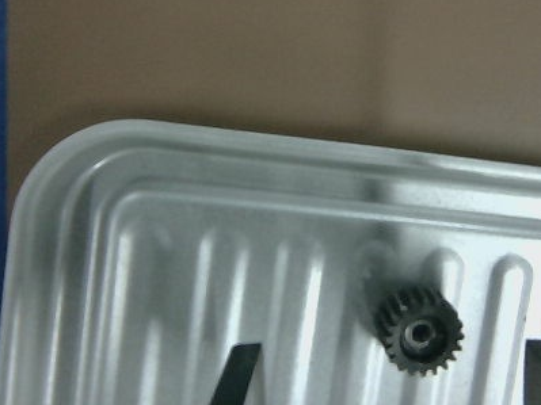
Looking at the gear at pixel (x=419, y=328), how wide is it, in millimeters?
20 millimeters
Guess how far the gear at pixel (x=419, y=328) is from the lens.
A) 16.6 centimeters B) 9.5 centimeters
A) 16.6 centimeters
